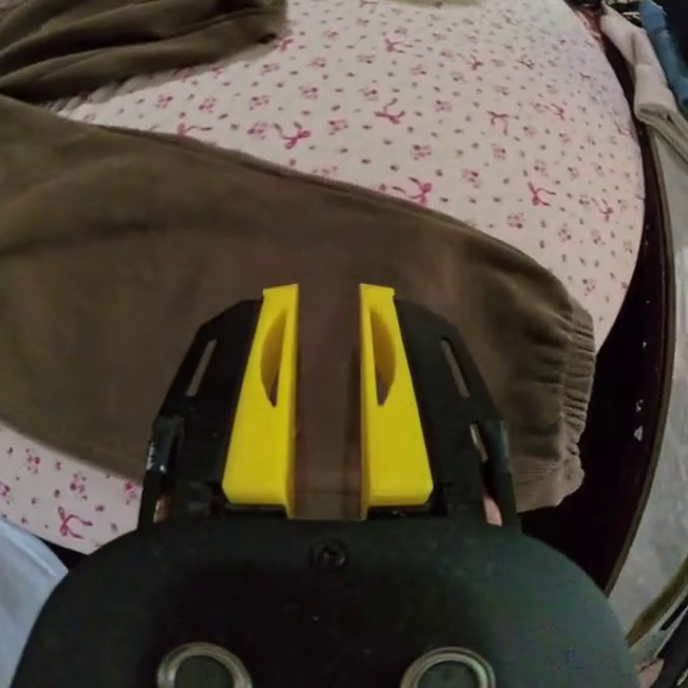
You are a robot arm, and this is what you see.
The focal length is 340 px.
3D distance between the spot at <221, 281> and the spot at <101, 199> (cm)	11.9
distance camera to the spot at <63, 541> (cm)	19.1
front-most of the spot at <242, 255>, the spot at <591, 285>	spot at <242, 255>
